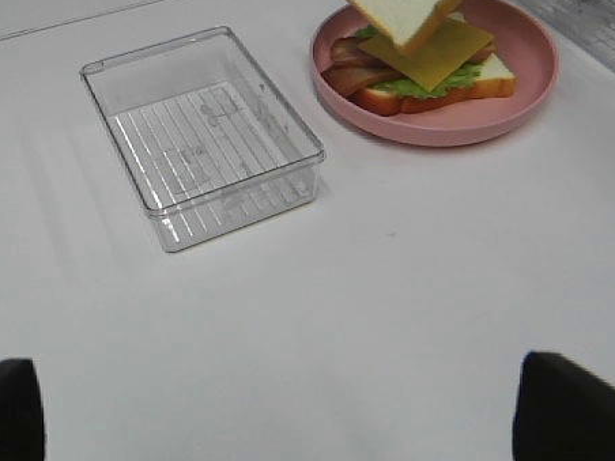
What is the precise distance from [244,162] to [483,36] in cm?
23.6

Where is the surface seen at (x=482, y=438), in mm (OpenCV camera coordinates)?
(97, 116, 382)

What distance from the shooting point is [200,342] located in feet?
1.40

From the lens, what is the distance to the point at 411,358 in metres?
0.42

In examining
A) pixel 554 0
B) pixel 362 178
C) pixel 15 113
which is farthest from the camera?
pixel 554 0

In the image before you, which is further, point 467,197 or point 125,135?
point 125,135

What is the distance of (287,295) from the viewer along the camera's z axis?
0.45 m

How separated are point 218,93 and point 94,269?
0.21 m

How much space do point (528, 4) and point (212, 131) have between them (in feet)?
1.15

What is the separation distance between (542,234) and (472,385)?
13.7 cm

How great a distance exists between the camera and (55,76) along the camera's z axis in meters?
0.62

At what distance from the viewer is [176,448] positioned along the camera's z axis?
1.241ft

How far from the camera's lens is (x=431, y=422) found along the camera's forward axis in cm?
38.9

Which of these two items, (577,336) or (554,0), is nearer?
(577,336)

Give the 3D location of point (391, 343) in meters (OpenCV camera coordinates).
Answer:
(0.052, 0.071, 0.424)

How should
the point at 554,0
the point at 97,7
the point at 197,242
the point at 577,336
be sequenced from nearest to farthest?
the point at 577,336 → the point at 197,242 → the point at 554,0 → the point at 97,7

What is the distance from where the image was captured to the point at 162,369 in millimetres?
412

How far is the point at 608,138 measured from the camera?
552 mm

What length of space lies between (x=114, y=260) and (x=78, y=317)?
0.05 meters

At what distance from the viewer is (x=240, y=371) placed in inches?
16.18

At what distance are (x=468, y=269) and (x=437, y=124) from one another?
0.15 m

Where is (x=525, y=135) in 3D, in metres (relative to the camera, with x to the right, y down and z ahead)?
(0.177, -0.077, 0.555)

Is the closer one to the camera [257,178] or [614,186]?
[257,178]
